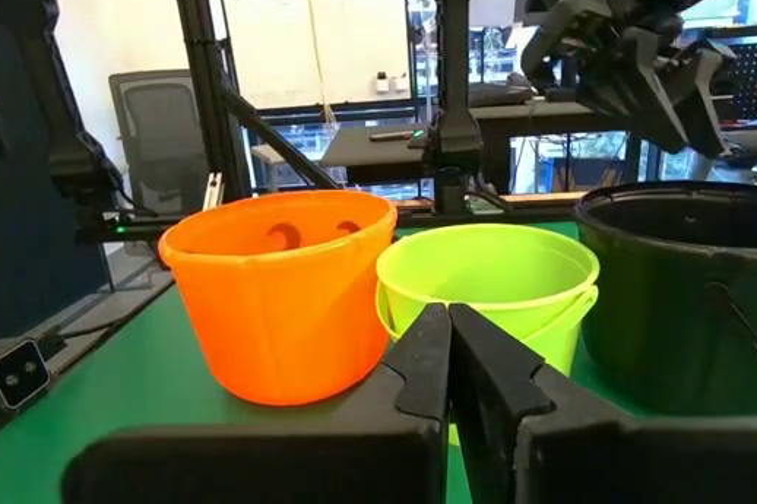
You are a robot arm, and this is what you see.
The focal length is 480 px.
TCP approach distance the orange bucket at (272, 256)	17.4 centimeters
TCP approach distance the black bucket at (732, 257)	13.7 centimeters
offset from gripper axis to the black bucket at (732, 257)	right by 16.2 centimeters, down by 4.0 centimeters
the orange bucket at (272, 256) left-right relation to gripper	left
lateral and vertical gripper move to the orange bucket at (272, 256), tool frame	left by 9.4 centimeters, down by 5.5 centimeters
